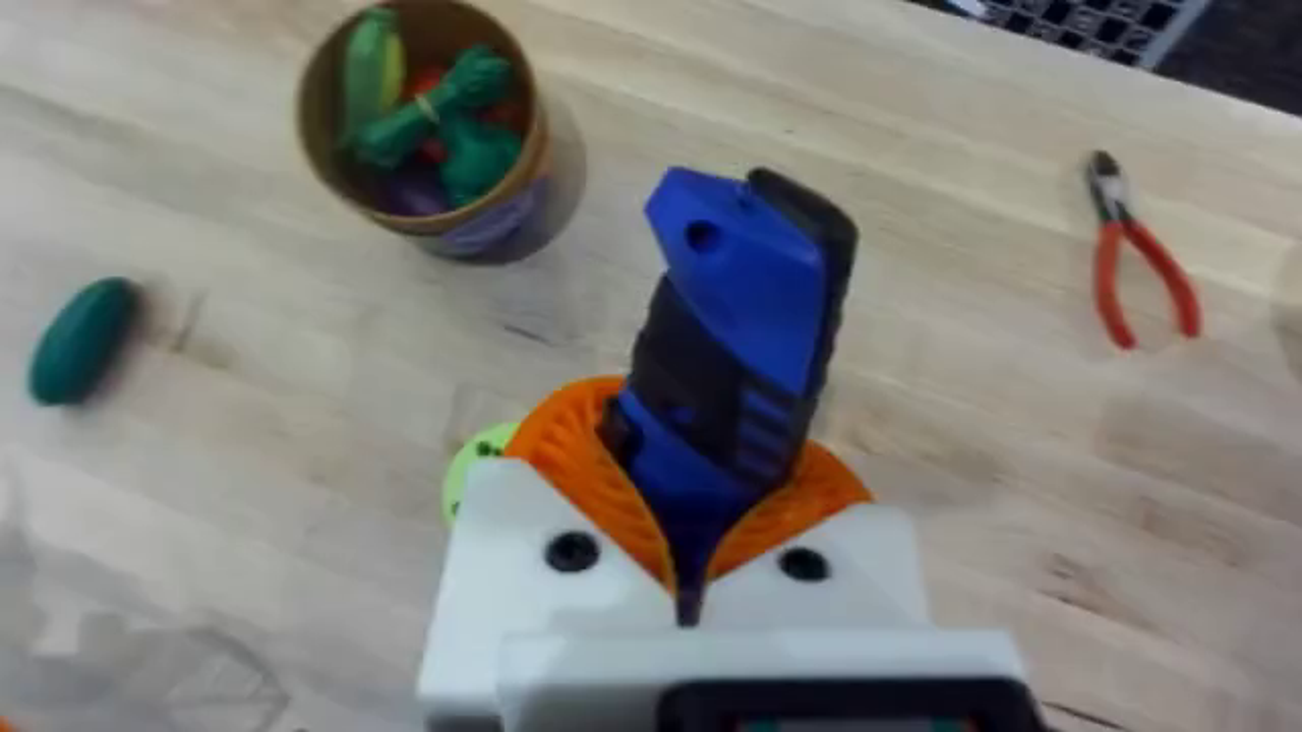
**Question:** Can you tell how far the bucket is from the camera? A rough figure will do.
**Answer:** It's about 17 inches away.

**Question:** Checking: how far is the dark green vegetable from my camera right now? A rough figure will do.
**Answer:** It's 18 inches away.

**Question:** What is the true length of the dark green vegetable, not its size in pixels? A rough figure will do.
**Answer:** Estimated 4 inches.

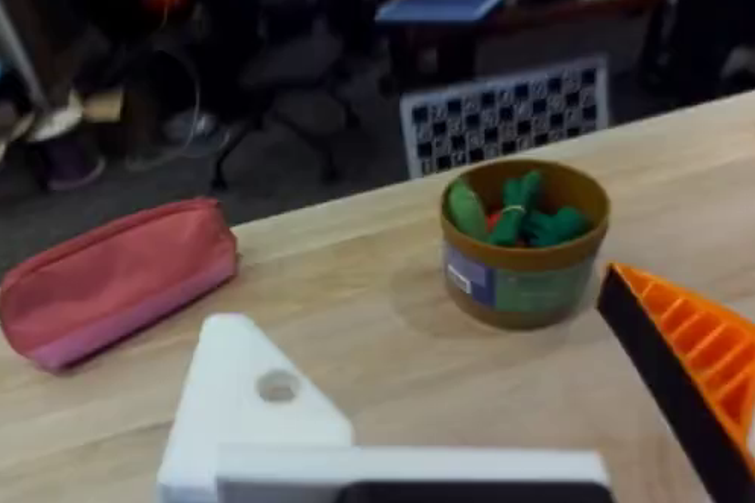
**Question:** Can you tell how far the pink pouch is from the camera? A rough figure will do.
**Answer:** It's about 22 inches away.

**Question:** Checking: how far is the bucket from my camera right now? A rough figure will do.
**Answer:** It's 17 inches away.

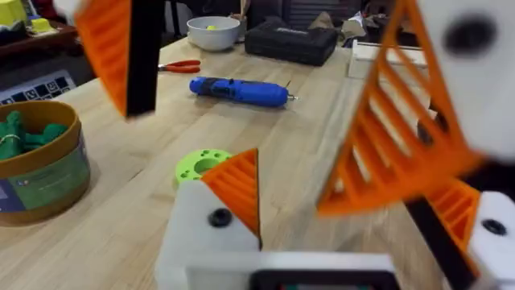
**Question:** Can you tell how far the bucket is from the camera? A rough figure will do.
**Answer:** It's about 13 inches away.

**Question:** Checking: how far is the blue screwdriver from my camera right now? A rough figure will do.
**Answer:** It's 23 inches away.

